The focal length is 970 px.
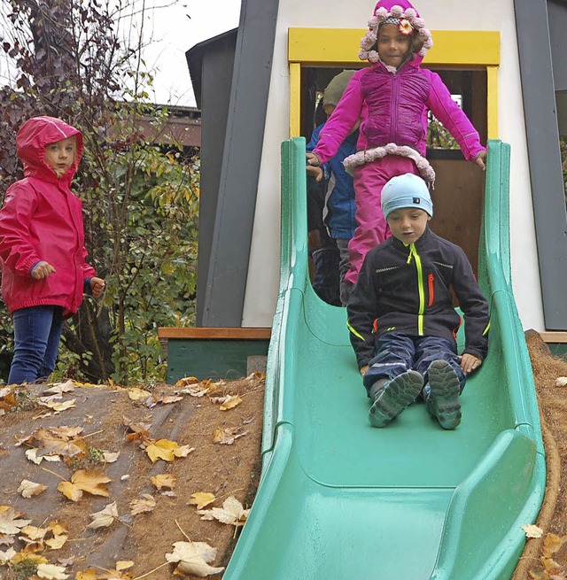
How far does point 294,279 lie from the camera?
16.6ft

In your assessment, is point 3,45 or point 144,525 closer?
point 144,525

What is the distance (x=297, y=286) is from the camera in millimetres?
4980

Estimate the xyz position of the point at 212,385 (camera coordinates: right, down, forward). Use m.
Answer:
(-0.39, 0.52, 5.27)

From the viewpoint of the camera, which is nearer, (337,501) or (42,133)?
(337,501)

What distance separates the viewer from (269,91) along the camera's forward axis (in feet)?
22.7

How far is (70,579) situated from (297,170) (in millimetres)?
3013

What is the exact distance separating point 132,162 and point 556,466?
559cm

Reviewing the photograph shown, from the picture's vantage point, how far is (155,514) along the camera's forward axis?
3.84 meters

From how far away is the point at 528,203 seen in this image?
670 centimetres

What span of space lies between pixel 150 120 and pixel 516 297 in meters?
4.14

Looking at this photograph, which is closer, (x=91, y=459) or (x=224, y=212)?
(x=91, y=459)

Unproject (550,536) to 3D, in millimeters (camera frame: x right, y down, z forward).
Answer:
(924, 852, 3348)

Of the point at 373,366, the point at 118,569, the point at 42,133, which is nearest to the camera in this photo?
the point at 118,569

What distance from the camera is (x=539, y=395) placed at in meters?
4.79

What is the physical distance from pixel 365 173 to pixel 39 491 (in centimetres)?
291

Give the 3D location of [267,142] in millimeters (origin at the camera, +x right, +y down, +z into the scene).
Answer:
(-110, -1048, 6855)

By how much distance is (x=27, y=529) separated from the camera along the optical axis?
370 cm

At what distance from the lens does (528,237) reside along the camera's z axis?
6.64 meters

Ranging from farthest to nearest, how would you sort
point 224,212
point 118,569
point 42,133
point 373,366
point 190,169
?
point 190,169
point 224,212
point 42,133
point 373,366
point 118,569

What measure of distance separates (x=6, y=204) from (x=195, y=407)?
1.62 meters

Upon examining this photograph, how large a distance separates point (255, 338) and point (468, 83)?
337 cm

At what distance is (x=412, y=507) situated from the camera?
11.3 ft
